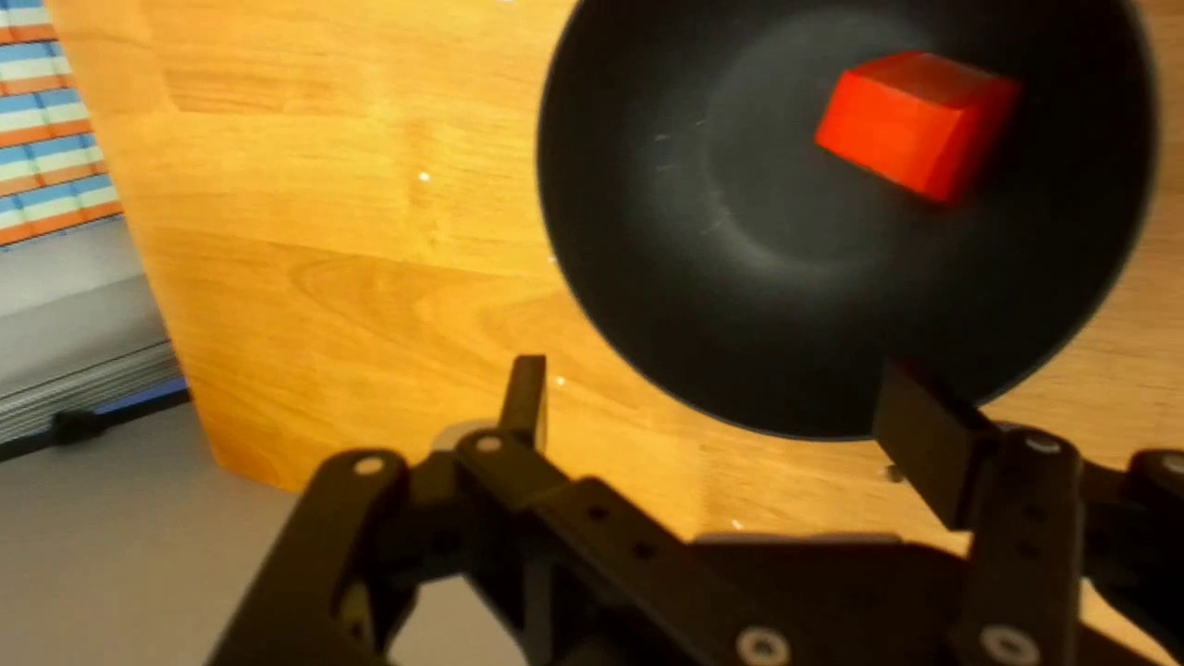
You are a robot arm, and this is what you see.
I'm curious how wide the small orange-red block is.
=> 51 mm
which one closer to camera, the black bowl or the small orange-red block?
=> The small orange-red block
